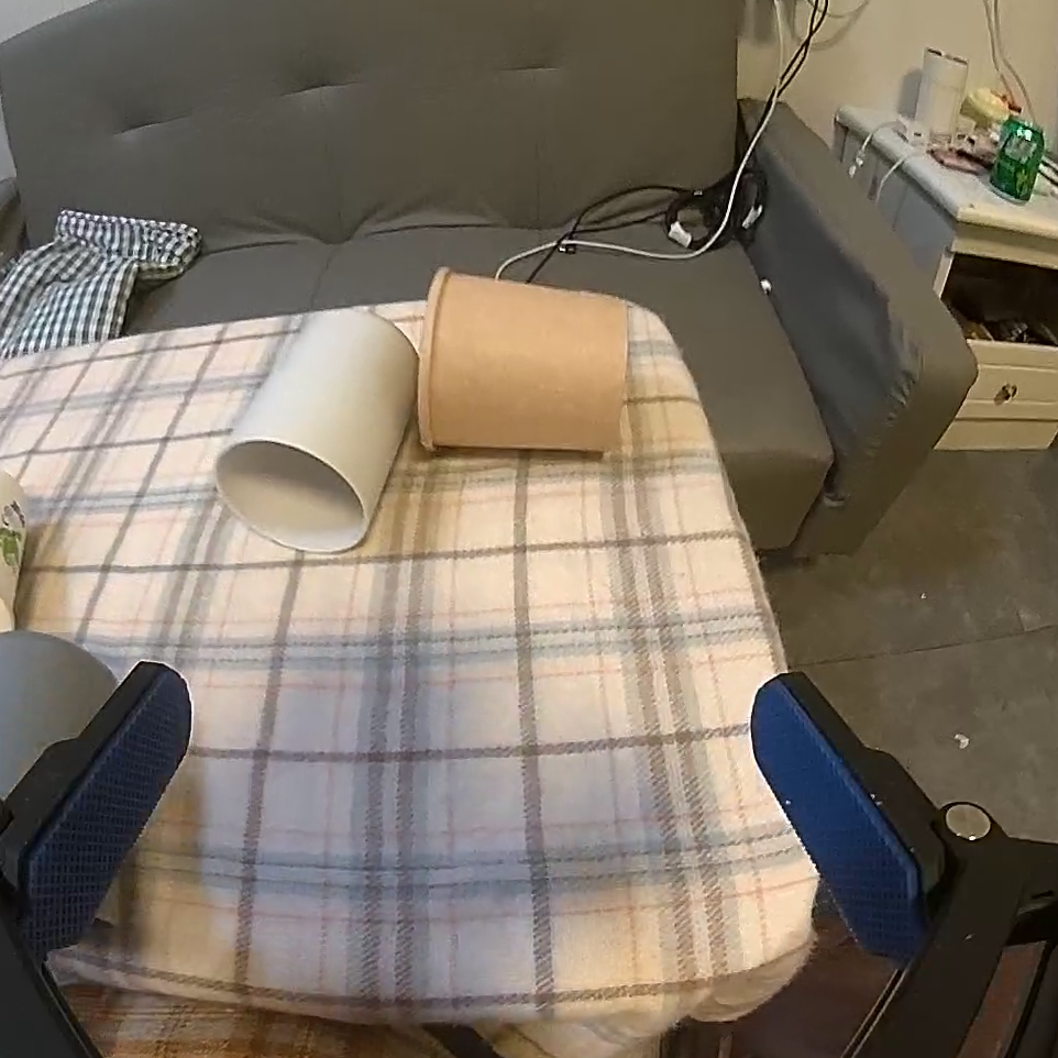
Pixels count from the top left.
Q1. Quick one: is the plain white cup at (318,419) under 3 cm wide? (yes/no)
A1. no

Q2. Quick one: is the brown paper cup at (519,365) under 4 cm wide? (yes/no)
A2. no

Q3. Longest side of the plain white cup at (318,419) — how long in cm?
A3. 11.5 cm

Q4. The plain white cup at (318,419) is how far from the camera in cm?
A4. 26.5 cm

